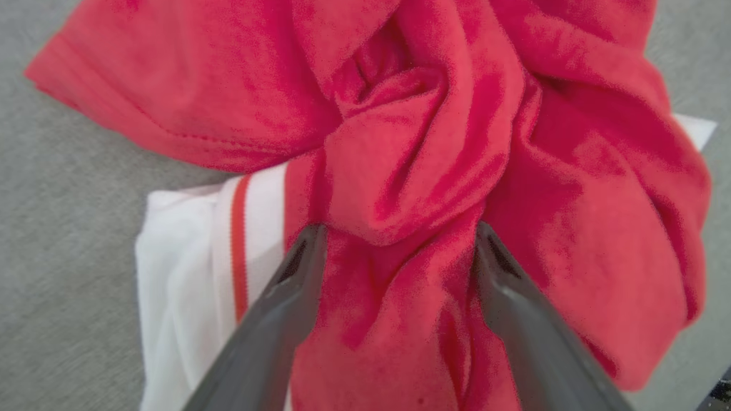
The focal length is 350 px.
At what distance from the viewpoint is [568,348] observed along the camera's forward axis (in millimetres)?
60

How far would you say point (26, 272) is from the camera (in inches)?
4.87

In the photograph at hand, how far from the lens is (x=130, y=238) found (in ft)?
0.410

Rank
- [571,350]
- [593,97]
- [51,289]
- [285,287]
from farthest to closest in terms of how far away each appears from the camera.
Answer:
[51,289] → [593,97] → [285,287] → [571,350]

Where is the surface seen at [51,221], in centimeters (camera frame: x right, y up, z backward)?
(-10.6, -0.5, -12.5)

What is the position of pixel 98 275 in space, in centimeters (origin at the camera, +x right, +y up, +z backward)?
(-8.9, -2.3, -12.4)

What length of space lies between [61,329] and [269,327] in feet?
0.320

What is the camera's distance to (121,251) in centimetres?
12.5

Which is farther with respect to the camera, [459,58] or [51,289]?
[51,289]

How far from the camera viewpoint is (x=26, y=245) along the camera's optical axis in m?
0.124

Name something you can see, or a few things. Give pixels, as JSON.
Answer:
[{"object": "garment", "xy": [408, 148]}]

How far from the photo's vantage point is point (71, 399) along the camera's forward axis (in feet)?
0.401

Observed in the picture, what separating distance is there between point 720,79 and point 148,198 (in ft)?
0.843

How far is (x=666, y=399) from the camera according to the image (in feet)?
0.491

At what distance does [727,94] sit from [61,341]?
296mm

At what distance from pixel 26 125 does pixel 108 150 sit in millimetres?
32

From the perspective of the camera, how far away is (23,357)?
122 mm

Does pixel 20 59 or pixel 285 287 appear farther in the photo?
pixel 20 59
